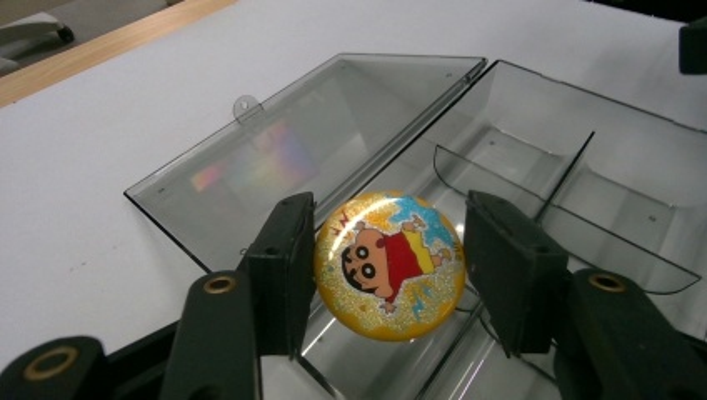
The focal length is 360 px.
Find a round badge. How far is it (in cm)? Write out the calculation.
Position in the image: (389, 254)
Edge pixels: (315, 265), (462, 265)
Size in pixels = 462 - 315 = 147 px
True size ≈ 3.7 cm
Distance = focal length · true size / size in pixels = 360 · 3.7 / 147 = 9.1 cm
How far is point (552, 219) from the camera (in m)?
0.18
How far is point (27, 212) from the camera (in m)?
0.20
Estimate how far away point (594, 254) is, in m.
0.17
